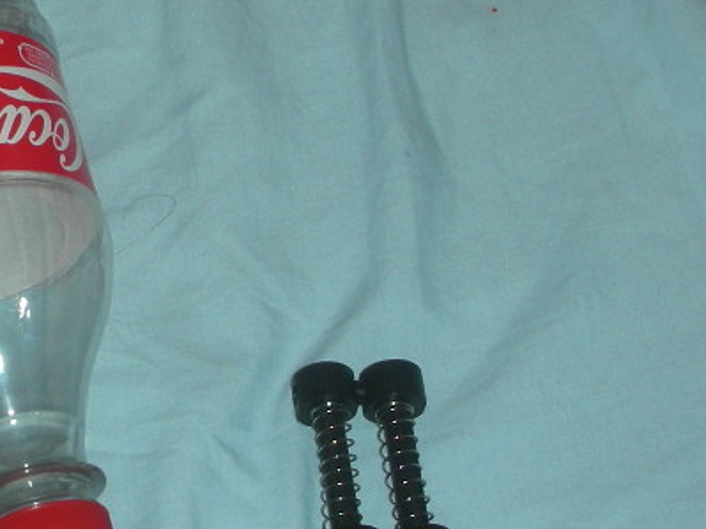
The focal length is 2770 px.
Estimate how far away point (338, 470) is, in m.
0.63
